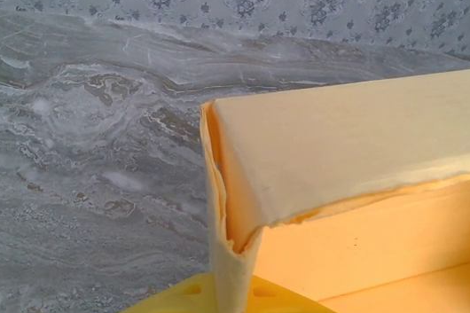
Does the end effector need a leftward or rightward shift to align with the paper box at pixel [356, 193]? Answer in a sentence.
Measured against the claw, the paper box lies right.
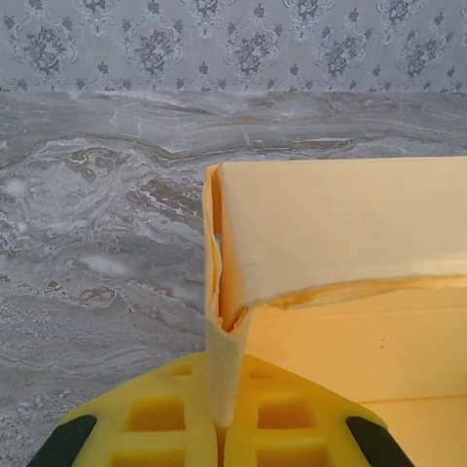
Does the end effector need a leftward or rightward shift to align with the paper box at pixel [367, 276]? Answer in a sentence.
Measured against the claw, the paper box lies right.
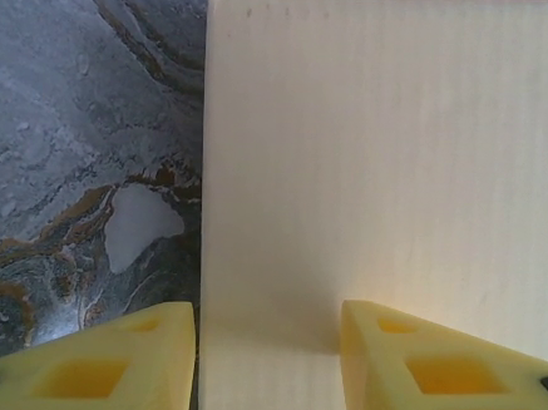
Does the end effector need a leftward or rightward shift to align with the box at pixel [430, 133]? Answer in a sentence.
Measured against the claw, the box lies right.
